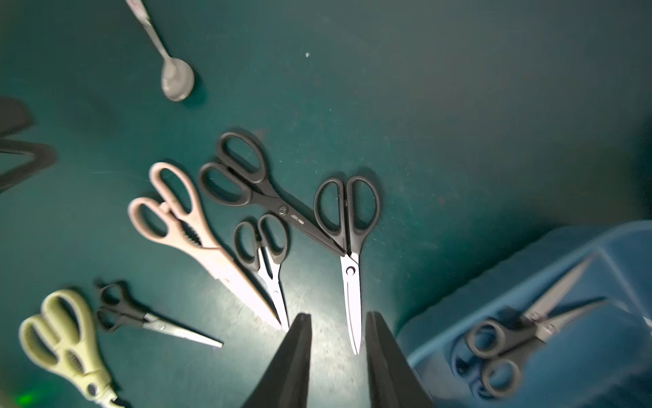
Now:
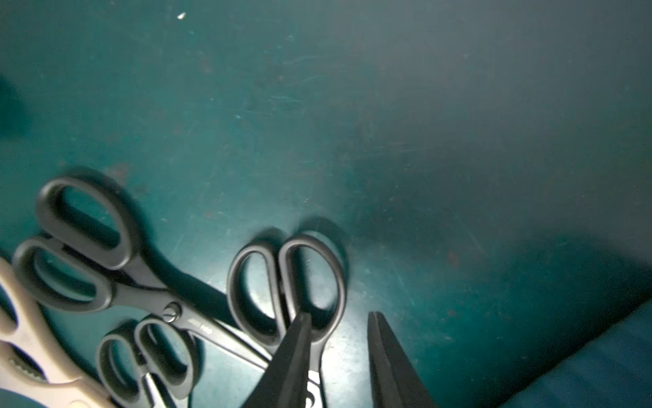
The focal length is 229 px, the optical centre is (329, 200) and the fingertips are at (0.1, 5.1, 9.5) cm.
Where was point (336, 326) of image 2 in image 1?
[372, 229]
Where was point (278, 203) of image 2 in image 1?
[346, 158]
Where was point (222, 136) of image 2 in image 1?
[319, 119]
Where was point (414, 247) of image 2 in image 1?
[420, 191]
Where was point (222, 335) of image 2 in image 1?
[308, 227]
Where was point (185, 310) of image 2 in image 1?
[290, 210]
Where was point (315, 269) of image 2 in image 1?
[363, 198]
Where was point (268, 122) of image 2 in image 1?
[345, 114]
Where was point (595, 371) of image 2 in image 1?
[512, 261]
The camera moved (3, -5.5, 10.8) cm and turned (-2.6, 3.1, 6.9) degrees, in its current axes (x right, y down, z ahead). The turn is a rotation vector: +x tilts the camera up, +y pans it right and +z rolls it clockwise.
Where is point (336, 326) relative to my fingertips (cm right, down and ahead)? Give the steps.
In image 1: (372, 229)
Lens distortion: small
With the camera's turn undone = (372, 229) rotated by (2.6, -3.1, -6.9) degrees = (362, 214)
Disparity in y = 214 - 326 = -112 px
Pixels from centre = 214 - 200 = 14 px
Depth = (focal length * move down - pixels from centre * move ahead) / disparity = (229 * (-5.5) - 14 * 10.8) / (-112) = (-1259.5 - 151.2) / (-112) = -1410.7 / (-112) = 12.6 cm
Right of the camera ~ 0.4 cm
Down from the camera ~ 6.5 cm
From the fingertips = (right, down, depth) - fingertips = (0.4, 6.5, 12.6) - (0.1, 5.1, 9.5) = (0.3, 1.4, 3.1) cm
Would closing now pinch that exact spot? no
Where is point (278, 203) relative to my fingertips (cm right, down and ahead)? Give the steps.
In image 1: (346, 158)
Lens distortion: small, but non-square pixels can throw off triangulation
Estimated depth ~ 13.6 cm
Right of the camera = (x - centre x) * depth / focal length = (278 - 329) * 13.6 / 229 = -3.0 cm
Down from the camera = (y - centre y) * depth / focal length = (203 - 200) * 13.6 / 229 = 0.2 cm
From the fingertips = (right, down, depth) - fingertips = (-3.0, 0.2, 13.6) - (0.1, 5.1, 9.5) = (-3.1, -4.9, 4.1) cm
Would closing now pinch that exact spot? no
